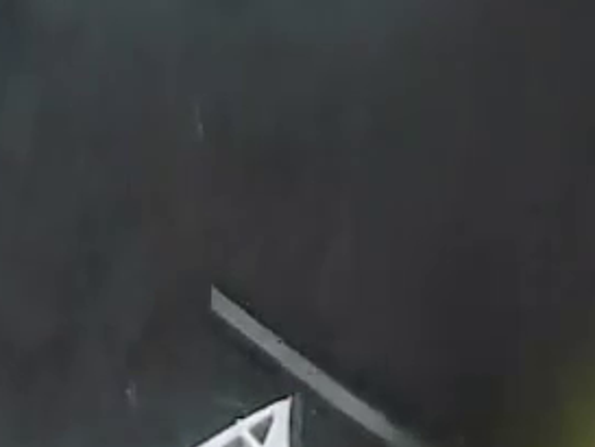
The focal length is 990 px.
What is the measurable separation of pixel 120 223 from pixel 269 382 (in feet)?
0.128

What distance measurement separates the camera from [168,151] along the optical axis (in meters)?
0.184

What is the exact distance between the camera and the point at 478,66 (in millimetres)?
186

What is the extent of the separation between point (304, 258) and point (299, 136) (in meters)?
0.023

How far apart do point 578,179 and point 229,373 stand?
0.238 ft

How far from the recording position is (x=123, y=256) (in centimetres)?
18.0

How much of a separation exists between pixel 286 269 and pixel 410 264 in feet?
0.073

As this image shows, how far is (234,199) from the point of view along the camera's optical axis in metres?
0.182

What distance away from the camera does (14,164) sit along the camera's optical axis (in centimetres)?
18.5

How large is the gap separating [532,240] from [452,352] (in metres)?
0.025

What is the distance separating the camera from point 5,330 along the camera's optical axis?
178 millimetres

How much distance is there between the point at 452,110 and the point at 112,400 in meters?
0.080

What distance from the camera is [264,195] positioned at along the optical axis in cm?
18.2

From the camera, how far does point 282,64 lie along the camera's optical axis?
0.187 m

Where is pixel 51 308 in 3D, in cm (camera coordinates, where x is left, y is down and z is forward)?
(4.3, 1.5, 17.9)

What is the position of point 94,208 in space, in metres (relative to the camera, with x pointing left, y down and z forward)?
(0.036, -0.003, 0.182)

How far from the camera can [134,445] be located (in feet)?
0.565

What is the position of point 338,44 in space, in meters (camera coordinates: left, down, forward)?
(-0.008, -0.033, 0.188)
